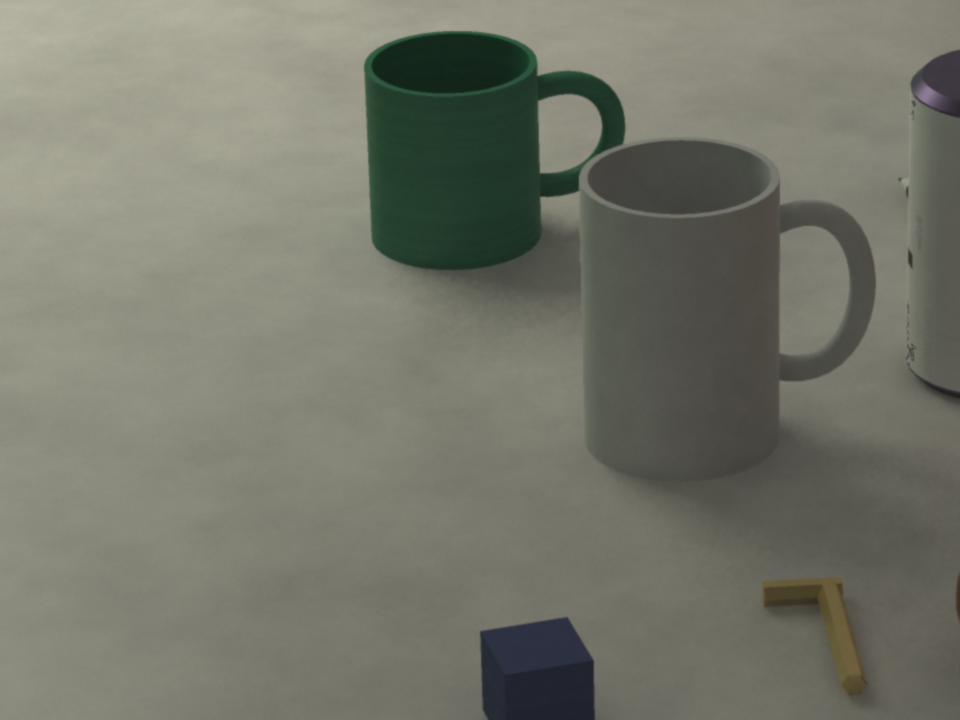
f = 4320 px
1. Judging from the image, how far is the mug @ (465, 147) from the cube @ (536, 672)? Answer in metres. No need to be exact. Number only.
0.4
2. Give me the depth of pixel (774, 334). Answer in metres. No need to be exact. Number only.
1.6
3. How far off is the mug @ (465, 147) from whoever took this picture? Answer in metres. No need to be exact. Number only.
1.7
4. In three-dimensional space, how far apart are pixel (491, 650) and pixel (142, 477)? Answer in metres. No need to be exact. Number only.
0.2
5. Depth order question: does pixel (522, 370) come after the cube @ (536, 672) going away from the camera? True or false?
true
